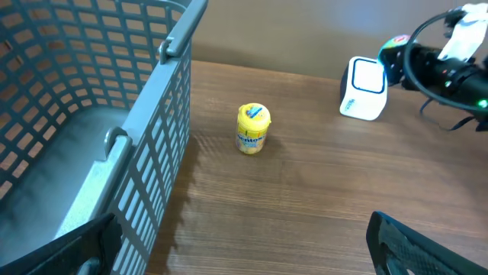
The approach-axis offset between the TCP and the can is 32.3 cm.
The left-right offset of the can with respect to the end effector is 1.6 cm right.
